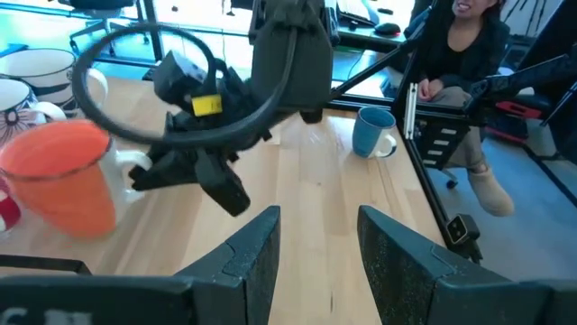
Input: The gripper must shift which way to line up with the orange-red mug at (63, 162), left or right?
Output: Confirmed: left.
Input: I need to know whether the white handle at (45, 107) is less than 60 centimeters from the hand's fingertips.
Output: yes
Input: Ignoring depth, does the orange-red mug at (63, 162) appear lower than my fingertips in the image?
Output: No.
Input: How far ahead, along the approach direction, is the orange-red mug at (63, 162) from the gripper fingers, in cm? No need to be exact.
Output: 16 centimeters more.
